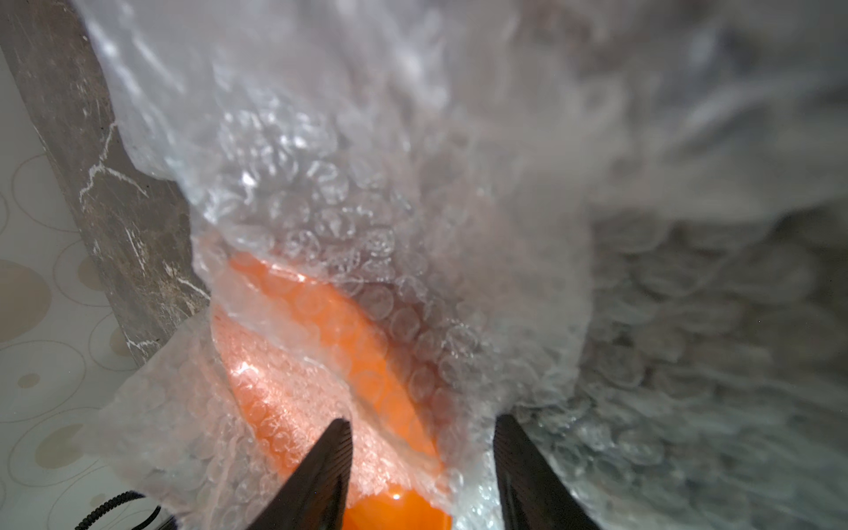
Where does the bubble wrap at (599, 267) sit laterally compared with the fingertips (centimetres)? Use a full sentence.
I need to move sideways to line up with the bubble wrap at (599, 267), and the move is 4.1 centimetres right.
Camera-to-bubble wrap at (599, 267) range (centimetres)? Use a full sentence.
As far as I can tell, the bubble wrap at (599, 267) is 7.0 centimetres from the camera.
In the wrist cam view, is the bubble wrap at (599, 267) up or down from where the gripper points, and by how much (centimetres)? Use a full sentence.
In the gripper's frame, the bubble wrap at (599, 267)'s up/down displacement from the approach line is 5.5 centimetres up.
